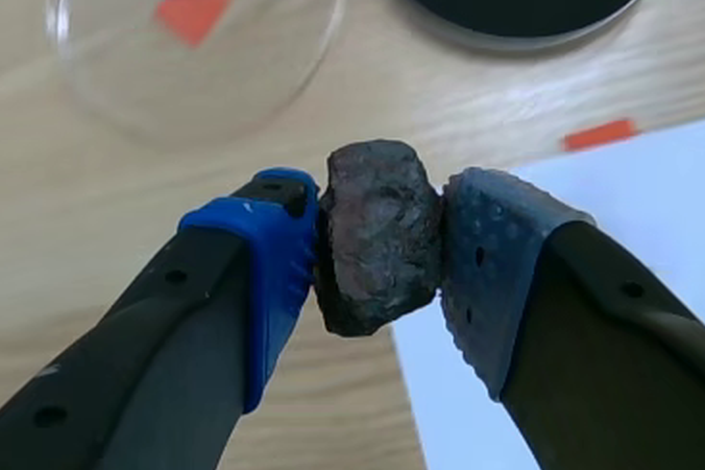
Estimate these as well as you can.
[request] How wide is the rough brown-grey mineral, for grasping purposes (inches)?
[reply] 0.8
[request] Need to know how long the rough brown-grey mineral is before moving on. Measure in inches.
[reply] 1.3
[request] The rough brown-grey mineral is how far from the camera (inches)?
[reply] 5.0
